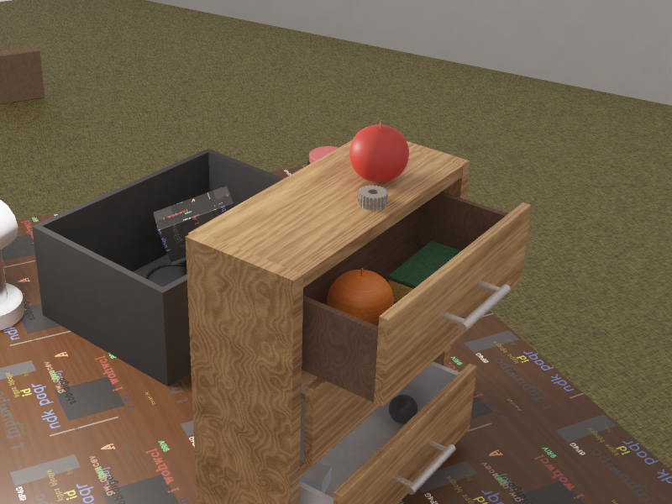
1. What's the z-distance of the ball near (402, 408) from the camera?
5.1 feet.
2. What's the z-distance of the spot at pixel (205, 238) from the camera?
4.0 feet.
3. What's the z-distance of the block near (317, 477) from the camera?
4.7 feet.
